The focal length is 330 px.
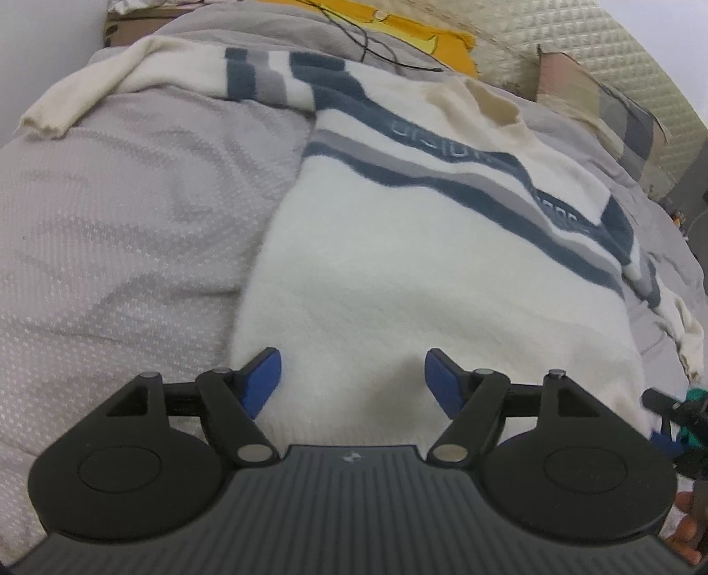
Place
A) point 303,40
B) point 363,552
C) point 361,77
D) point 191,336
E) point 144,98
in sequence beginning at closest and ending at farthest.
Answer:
point 363,552, point 191,336, point 144,98, point 361,77, point 303,40

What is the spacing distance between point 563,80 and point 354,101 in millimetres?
861

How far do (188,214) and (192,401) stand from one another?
18.2 centimetres

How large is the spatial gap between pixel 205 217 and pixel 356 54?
51.8 centimetres

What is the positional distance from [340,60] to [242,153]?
289mm

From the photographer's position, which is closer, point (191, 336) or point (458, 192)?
point (191, 336)

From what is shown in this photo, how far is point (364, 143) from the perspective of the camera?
0.329m

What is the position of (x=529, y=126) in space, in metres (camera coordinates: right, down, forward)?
(0.407, -0.355, 0.635)

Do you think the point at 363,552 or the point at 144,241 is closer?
the point at 363,552

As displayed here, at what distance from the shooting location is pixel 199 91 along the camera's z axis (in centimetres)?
32.6

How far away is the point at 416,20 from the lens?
818 millimetres

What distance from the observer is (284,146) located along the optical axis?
31.3 centimetres

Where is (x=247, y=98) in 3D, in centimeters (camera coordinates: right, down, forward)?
(-12.7, -21.7, 34.1)

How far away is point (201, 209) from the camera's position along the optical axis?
234mm

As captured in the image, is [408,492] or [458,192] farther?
[458,192]

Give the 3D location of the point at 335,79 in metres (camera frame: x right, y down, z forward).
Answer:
(-0.026, -0.284, 0.410)

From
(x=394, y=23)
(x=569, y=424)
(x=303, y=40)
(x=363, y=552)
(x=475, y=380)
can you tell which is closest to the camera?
(x=363, y=552)

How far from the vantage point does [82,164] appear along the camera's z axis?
0.219m

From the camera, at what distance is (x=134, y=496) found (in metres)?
0.041

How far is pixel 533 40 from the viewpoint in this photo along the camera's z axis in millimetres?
786

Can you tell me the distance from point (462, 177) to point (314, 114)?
18.5 cm

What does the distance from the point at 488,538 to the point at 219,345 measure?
0.592 ft

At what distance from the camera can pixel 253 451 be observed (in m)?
0.061
